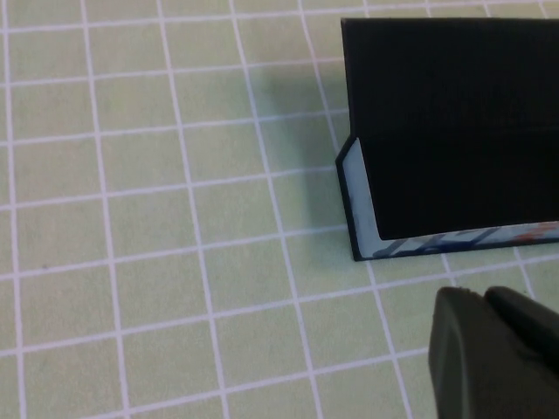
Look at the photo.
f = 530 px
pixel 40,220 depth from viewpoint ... 29.8 cm.
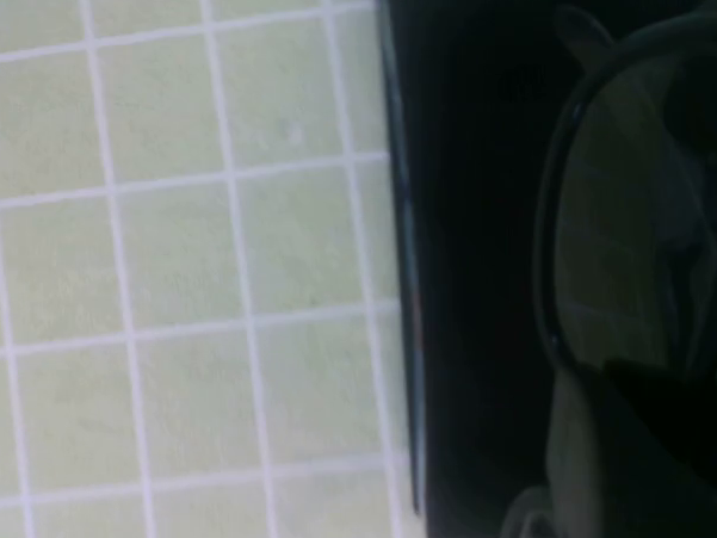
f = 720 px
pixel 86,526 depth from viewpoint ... 24.5 cm.
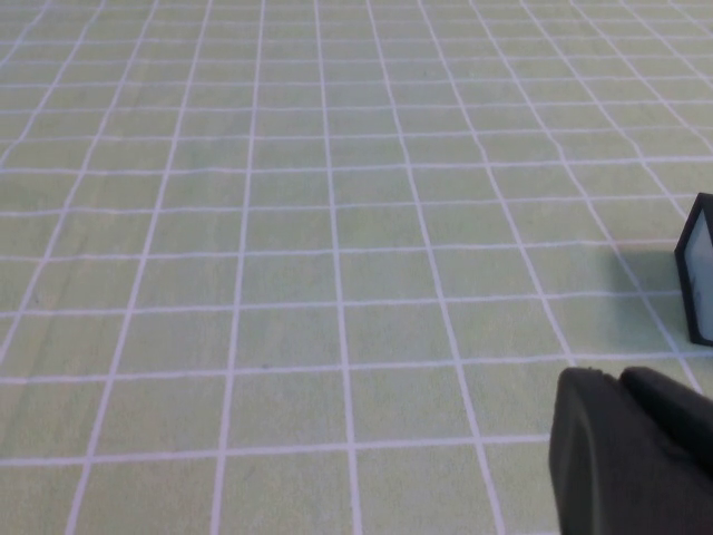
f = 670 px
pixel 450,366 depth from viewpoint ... 29.1 cm.
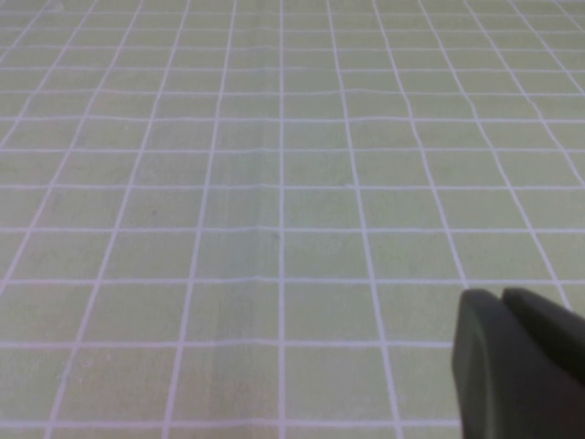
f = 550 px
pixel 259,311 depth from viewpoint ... 28.6 cm.
